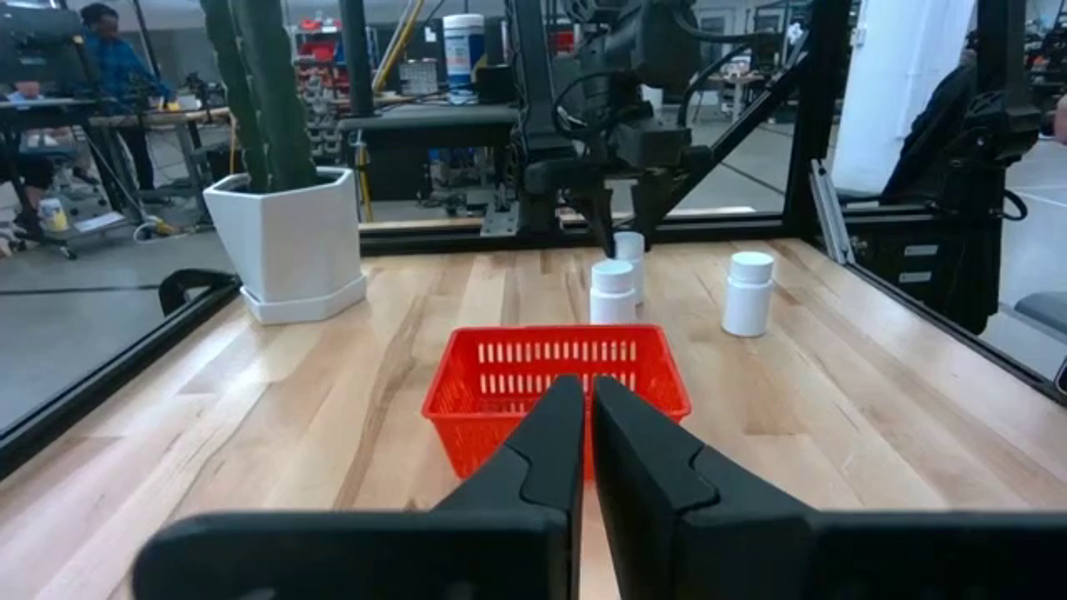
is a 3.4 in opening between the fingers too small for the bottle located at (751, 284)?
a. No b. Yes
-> a.
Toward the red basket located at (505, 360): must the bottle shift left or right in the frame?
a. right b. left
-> b.
